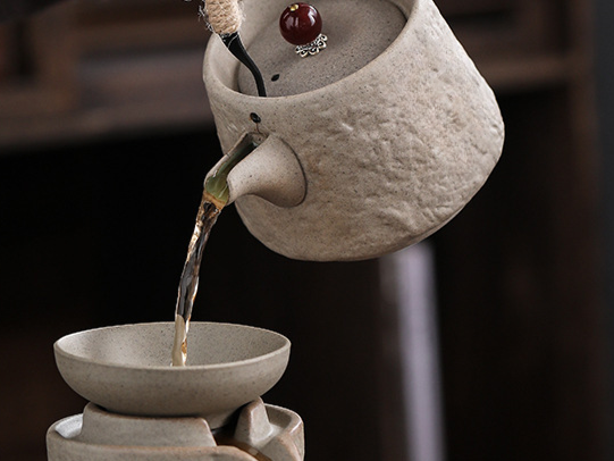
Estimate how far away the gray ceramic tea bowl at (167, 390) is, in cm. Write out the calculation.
Edges: (55, 361), (289, 361)
True size ~ 7.7 cm
Size in the image = 289 - 55 = 234 px
Focal length ~ 3030 px
Depth = focal length * true size / size in the image = 3030 * 7.7 / 234 = 99.7 cm
